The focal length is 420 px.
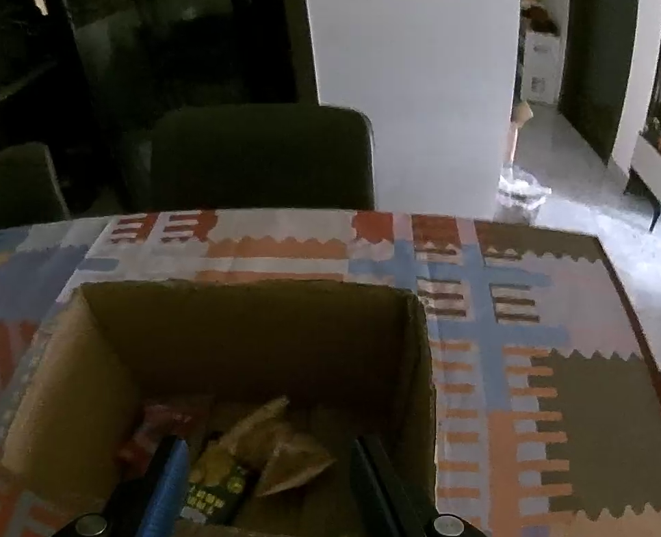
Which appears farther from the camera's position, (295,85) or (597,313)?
(295,85)

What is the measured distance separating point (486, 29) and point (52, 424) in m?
1.291

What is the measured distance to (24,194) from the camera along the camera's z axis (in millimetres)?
675

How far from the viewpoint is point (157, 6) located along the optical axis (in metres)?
1.097

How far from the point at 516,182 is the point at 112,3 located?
1.579 metres

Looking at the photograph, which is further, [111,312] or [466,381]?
[466,381]

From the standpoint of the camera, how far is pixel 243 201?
2.092 ft

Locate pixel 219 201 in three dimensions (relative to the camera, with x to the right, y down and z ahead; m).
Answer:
(-0.172, -0.108, 0.645)

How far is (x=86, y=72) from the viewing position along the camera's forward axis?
1242 mm

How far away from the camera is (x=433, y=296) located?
44.7 centimetres

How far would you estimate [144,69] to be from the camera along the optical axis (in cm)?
125.3

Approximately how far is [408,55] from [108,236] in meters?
0.959

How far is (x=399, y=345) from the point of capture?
10.58 inches

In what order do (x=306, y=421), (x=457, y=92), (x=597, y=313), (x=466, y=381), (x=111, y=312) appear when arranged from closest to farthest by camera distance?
(x=111, y=312) < (x=306, y=421) < (x=466, y=381) < (x=597, y=313) < (x=457, y=92)

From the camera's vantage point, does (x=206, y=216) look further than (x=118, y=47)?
No

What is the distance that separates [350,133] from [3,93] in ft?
5.652

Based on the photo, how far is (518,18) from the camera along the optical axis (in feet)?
3.181

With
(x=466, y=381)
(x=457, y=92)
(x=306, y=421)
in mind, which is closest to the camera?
(x=306, y=421)

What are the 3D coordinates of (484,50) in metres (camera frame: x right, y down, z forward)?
(0.461, -0.641, 1.058)

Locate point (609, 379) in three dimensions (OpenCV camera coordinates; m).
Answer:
(0.294, 0.099, 0.358)

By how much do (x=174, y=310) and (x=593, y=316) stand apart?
1.436ft

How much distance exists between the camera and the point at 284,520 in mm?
272

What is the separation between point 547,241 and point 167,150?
59.0 cm
